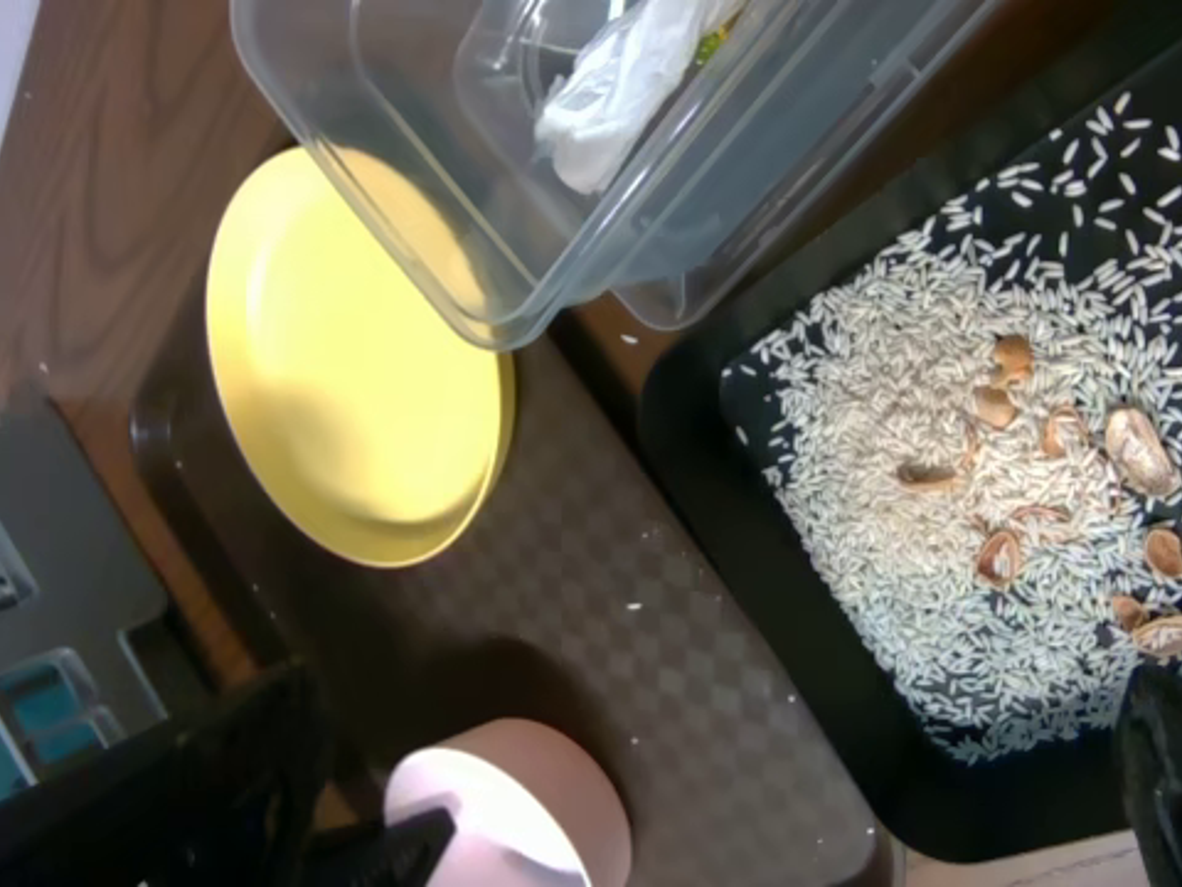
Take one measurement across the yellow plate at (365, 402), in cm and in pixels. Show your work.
Physical size ≈ 17.4 cm
Edge pixels: (214, 252), (473, 512)
Size in the image = √((473 − 214)² + (512 − 252)²) = 367 px
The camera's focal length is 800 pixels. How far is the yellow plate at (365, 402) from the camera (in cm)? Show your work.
Distance = focal length × physical size / size in the image = 800 × 17.4 / 367 = 37.9 cm
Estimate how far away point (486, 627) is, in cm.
37.4
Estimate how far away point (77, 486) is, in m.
0.504
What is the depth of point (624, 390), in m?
0.310
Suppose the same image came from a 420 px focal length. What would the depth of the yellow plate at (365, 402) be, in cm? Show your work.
Distance = focal length × physical size / size in the image = 420 × 17.4 / 367 = 19.9 cm
